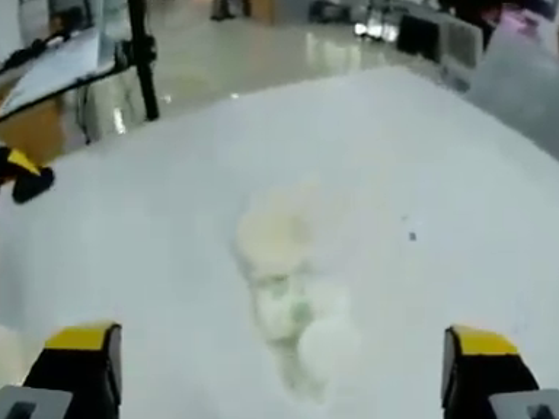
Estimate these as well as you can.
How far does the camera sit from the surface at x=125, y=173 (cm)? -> 47.6 cm
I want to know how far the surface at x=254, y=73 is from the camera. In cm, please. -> 305.0 cm
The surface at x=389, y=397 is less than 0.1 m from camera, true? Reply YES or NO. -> NO
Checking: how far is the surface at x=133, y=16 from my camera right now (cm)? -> 52.6 cm
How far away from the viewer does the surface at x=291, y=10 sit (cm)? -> 436.7 cm
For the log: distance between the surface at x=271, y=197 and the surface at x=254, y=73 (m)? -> 2.979 m
